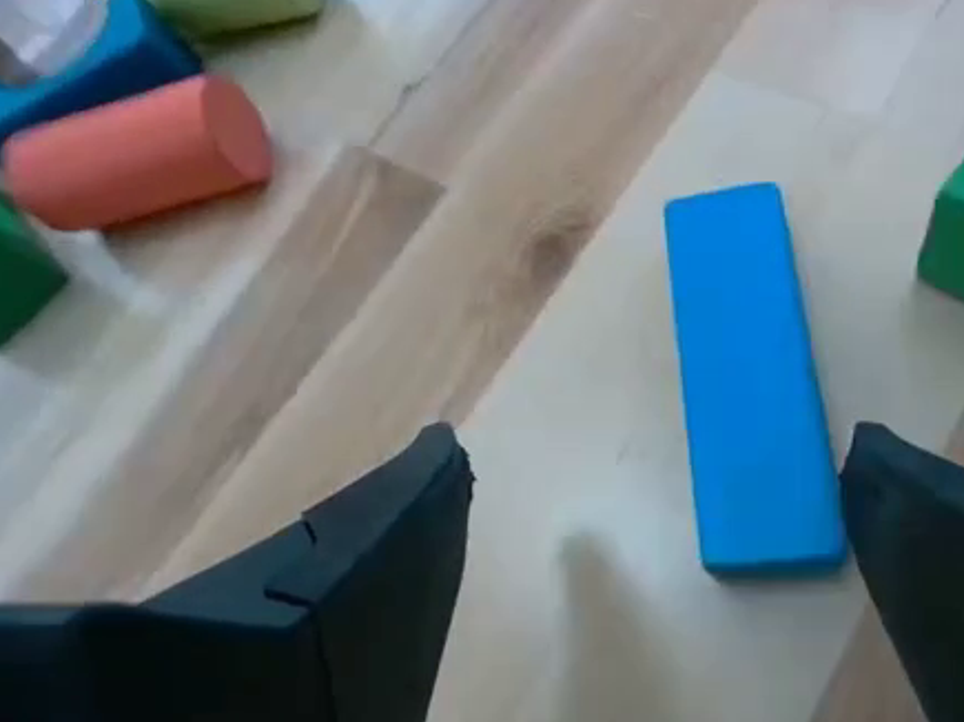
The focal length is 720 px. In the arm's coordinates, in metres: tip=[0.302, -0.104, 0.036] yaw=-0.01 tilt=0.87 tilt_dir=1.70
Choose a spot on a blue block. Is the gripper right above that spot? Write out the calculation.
Blue block: pixel (754, 419)
Going straight down, the gripper lands at: (669, 523)
Offset right in the picture ~ 0.018 m
Offset up in the picture ~ 0.014 m
Picture right, in the arm's axes = (cos(yaw), sin(yaw)) = (cos(-0.01), sin(-0.01)) = (1.000, -0.010)
Picture up, in the arm's axes = (-sin(yaw), cos(yaw)) = (0.010, 1.000)
Move = offset right * picture right + offset up * picture up = 0.018 * (1.000, -0.010) + 0.014 * (0.010, 1.000) = (0.018, 0.014) m
Target = tip + move = (0.302, -0.104) + (0.018, 0.014) = (0.320, -0.090) m
Length of the move = sqrt(0.018**2 + 0.014**2) = 0.023 m
Lined up (within 0.02 m)? 0.023 >= 0.02, so no
